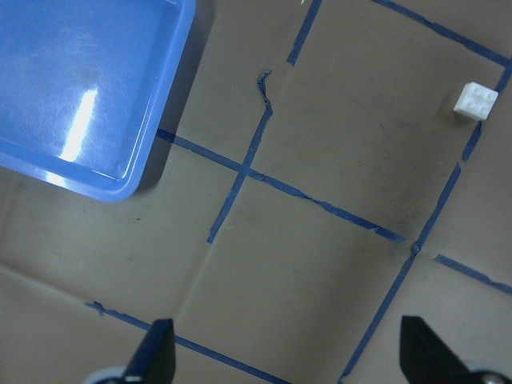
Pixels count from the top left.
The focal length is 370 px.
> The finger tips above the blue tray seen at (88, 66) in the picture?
no
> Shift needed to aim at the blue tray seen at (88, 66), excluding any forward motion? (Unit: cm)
21.0cm to the left, 17.9cm up
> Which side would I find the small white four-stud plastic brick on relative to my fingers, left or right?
right
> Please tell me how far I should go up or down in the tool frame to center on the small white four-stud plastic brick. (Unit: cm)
13.8cm up
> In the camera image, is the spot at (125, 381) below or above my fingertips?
below
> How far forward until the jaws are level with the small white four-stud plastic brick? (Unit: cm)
26.8cm
